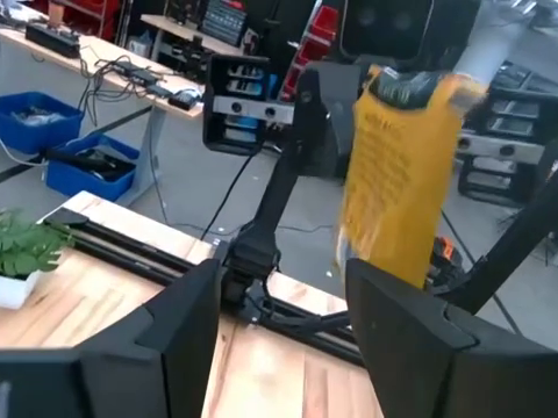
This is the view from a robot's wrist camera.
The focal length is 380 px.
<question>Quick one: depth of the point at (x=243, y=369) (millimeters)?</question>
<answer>The point at (x=243, y=369) sits about 606 mm away.</answer>
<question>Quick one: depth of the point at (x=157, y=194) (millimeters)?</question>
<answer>The point at (x=157, y=194) sits about 2538 mm away.</answer>
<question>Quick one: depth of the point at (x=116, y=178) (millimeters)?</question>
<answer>The point at (x=116, y=178) sits about 2205 mm away.</answer>
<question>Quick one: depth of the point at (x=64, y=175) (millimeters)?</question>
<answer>The point at (x=64, y=175) sits about 2101 mm away.</answer>
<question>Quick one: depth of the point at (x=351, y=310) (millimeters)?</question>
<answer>The point at (x=351, y=310) sits about 101 mm away.</answer>
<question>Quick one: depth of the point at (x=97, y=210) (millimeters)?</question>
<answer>The point at (x=97, y=210) sits about 781 mm away.</answer>
